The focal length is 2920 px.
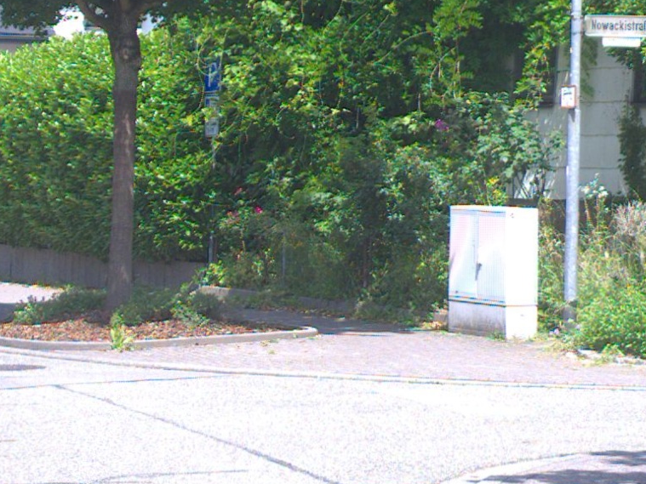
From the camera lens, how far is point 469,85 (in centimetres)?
3125

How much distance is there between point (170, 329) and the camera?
25186mm

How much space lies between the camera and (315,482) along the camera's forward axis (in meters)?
14.5

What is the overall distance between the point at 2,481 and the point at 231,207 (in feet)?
63.1

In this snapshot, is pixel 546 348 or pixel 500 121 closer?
pixel 546 348

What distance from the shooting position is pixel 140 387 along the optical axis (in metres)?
20.8

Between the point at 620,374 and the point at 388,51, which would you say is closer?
the point at 620,374

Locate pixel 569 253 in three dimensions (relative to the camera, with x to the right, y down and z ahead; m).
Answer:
(2.21, 0.10, 26.17)

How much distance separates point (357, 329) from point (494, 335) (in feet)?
4.67

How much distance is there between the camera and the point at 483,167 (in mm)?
27687

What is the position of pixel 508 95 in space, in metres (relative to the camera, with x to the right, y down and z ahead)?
(2.00, -1.57, 31.51)

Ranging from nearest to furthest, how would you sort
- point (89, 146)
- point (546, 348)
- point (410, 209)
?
point (546, 348) < point (410, 209) < point (89, 146)

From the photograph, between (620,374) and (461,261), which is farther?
(461,261)

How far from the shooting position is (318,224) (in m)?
31.5

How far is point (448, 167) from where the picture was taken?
29.2 m

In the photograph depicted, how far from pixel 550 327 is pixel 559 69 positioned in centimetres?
547

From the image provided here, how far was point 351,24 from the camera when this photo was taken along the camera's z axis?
32.9m

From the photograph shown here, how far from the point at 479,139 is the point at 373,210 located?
9.27 ft

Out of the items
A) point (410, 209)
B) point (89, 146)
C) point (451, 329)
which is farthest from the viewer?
point (89, 146)

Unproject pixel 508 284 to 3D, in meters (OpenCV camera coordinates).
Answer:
(1.66, 0.38, 26.16)

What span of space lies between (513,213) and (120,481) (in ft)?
38.9

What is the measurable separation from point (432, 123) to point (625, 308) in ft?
25.9

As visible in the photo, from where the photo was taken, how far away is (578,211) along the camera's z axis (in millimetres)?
31107
